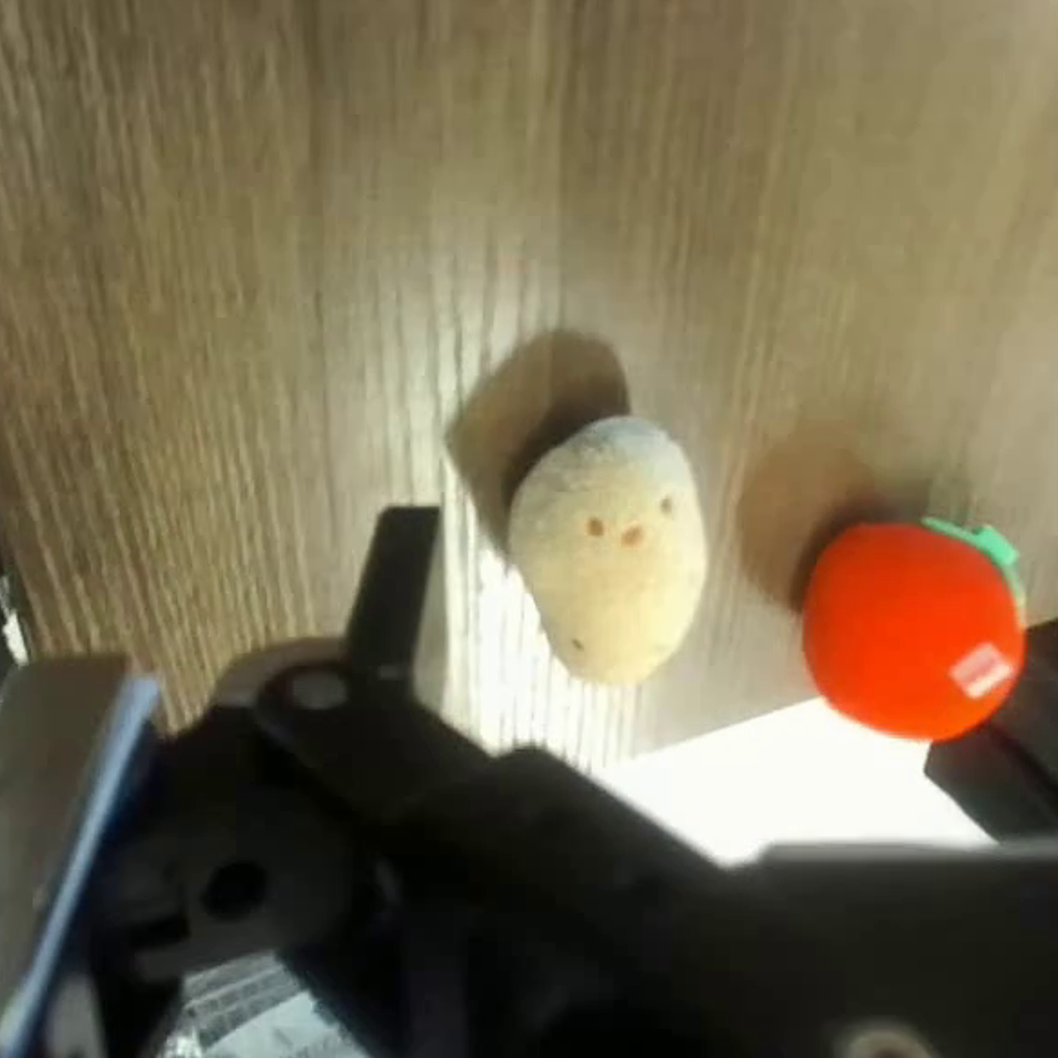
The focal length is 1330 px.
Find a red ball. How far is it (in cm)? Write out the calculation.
Position in the image: (911, 610)
Edges: (806, 596), (1021, 668)
Size in pixels = √((1021 - 806)² + (668 - 596)²) = 227 px
True size ≈ 5.3 cm
Depth = focal length · true size / size in pixels = 1330 · 5.3 / 227 = 31.1 cm
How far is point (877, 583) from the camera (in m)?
0.31
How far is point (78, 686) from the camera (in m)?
0.11
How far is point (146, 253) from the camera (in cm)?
22.0
